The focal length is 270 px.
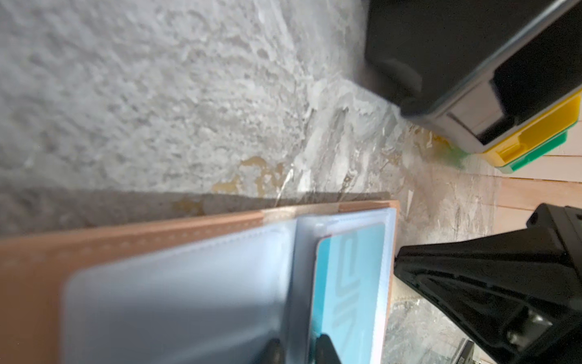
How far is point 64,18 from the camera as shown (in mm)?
50

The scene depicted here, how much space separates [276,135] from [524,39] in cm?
7.7

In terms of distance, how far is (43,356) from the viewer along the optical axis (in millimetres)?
47

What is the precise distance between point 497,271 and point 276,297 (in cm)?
12.1

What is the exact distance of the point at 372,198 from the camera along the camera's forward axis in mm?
143

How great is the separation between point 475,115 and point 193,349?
0.486 feet

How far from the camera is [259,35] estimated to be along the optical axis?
8.0 cm

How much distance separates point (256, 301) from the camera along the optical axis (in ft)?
0.269

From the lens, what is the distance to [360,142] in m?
0.127

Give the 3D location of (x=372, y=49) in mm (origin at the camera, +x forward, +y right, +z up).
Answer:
(120, 35, 53)

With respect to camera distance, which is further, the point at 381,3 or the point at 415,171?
the point at 415,171

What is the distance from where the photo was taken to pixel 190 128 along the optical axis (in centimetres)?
6.8

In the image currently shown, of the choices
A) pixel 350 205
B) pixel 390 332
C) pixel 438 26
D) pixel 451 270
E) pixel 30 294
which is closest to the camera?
pixel 30 294

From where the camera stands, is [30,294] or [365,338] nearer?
[30,294]

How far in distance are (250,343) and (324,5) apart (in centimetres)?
10.8

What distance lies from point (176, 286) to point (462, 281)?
0.150 metres

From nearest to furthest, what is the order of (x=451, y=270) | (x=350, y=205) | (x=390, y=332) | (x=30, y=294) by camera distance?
(x=30, y=294), (x=350, y=205), (x=451, y=270), (x=390, y=332)

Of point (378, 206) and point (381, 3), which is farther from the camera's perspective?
point (378, 206)

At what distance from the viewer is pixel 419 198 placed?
0.645 ft

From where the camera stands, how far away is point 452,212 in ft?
0.903

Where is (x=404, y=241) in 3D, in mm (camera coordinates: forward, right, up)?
(184, 78, -39)

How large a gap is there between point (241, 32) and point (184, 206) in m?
0.046

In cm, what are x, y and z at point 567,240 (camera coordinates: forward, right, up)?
(13.8, 14.5, -2.9)
